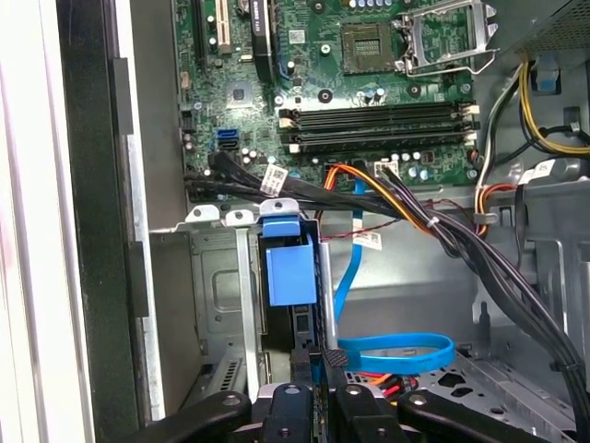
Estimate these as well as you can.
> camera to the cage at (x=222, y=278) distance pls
The camera is 32 cm from the cage at (x=222, y=278).
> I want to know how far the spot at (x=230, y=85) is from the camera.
That's 30 cm.
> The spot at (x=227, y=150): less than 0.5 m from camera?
Yes
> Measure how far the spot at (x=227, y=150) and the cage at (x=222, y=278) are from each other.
About 11 cm, straight-line.
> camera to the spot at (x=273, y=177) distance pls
The spot at (x=273, y=177) sits about 23 cm away.
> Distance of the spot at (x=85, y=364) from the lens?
The camera is 15 cm from the spot at (x=85, y=364).
